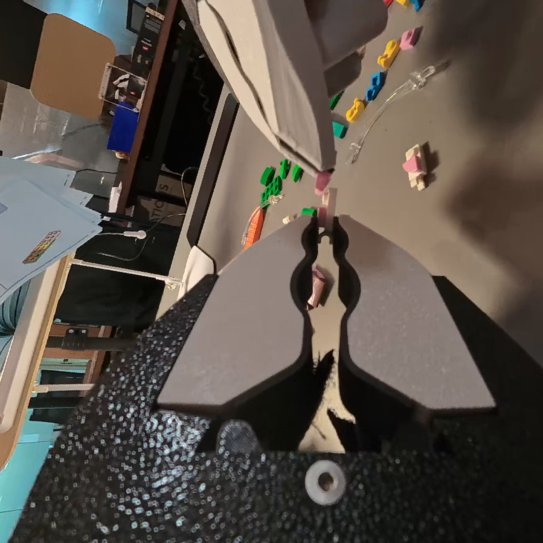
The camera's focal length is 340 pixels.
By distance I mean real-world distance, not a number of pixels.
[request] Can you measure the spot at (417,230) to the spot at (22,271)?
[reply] About 37.2 cm
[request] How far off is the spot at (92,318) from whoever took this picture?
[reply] About 182.5 cm
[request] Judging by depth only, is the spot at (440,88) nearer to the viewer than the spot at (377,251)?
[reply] No
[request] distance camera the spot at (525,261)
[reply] About 9.6 cm
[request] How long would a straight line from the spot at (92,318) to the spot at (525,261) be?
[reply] About 196.2 cm
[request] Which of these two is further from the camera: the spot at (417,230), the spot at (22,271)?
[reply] The spot at (22,271)
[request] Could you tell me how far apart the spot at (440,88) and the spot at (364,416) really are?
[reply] About 14.3 cm
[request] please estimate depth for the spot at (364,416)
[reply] About 7.4 cm
